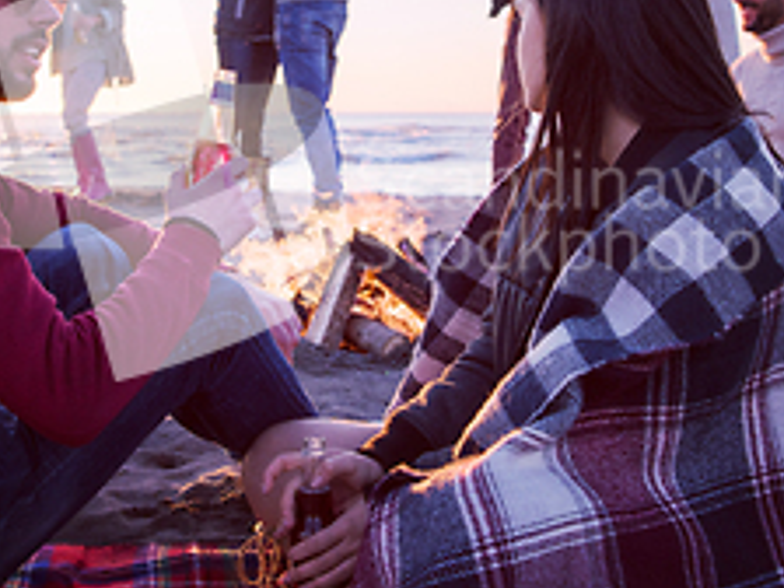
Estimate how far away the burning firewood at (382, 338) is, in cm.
456.2
